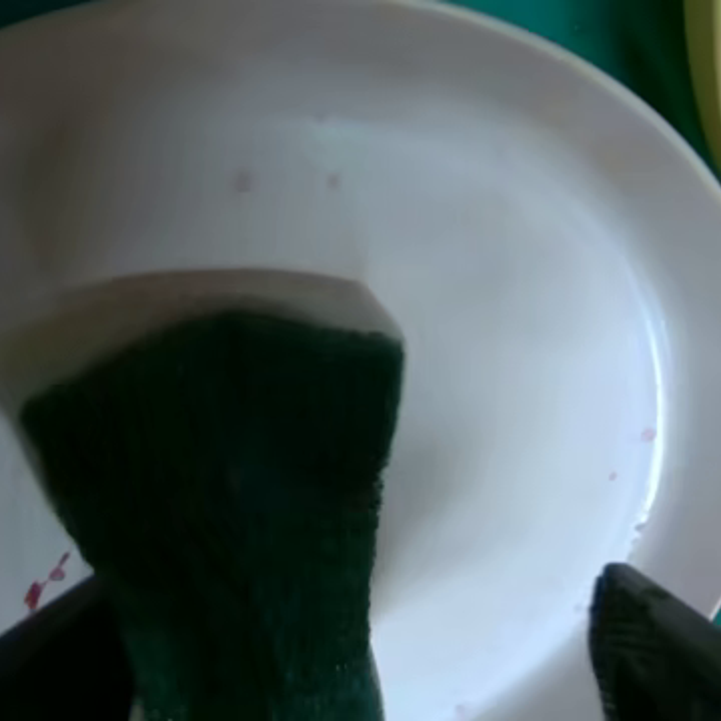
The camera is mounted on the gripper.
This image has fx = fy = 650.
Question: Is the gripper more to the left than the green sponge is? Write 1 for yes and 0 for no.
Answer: 0

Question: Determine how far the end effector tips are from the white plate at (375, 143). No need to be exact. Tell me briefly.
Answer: Distance is 67 mm.

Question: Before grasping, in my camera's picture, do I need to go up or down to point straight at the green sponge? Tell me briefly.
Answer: Go up to aim at the green sponge.

